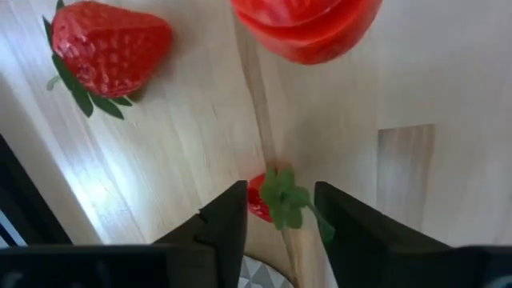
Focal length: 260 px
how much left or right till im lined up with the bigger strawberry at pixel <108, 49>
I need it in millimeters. left: 57 mm
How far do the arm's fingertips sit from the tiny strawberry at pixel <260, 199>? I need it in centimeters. 1.0 cm
